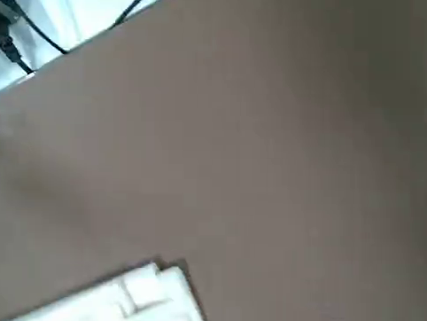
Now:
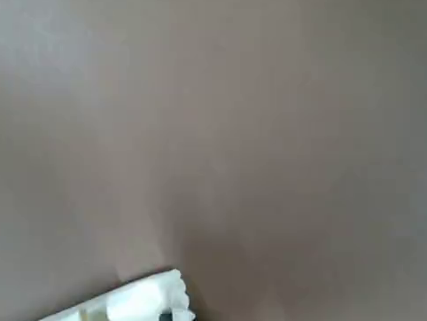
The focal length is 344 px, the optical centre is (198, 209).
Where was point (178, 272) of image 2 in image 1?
[154, 262]
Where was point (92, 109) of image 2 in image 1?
[113, 193]
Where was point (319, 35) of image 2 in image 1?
[206, 165]
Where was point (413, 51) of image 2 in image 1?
[241, 173]
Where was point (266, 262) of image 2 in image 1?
[189, 256]
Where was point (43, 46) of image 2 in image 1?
[89, 164]
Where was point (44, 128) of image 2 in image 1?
[92, 200]
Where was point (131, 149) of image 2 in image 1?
[132, 210]
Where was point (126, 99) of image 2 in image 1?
[128, 189]
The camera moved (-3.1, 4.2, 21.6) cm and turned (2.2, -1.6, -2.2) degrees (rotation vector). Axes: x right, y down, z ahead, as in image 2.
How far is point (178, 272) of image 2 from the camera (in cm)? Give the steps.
Same point in image 1: (154, 262)
Lens distortion: small
Corrected for the turn = (154, 262) rotated by (-2.2, 1.6, 2.2) degrees = (161, 274)
Shift in x = 161 - 178 = -17 px
Pixels from centre = 161 - 198 = -37 px
Depth = (focal length · move right - pixels from centre · move ahead) / shift = (344 · (-3.1) - (-37) · 21.6) / (-17) = (-1066.4 - (-799.2)) / (-17) = -267.2 / (-17) = 15.7 cm
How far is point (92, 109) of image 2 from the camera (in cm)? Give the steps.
Same point in image 1: (113, 193)
Lens distortion: small
Corrected for the turn = (113, 193) rotated by (-2.2, 1.6, 2.2) degrees = (124, 203)
Shift in y = 203 - 109 = 94 px
Pixels from centre = 203 - 209 = -6 px
Depth = (focal length · move down - pixels from centre · move ahead) / shift = (344 · 4.2 - (-6) · 21.6) / 94 = (1444.8 - (-129.6)) / 94 = 1574.4 / 94 = 16.7 cm
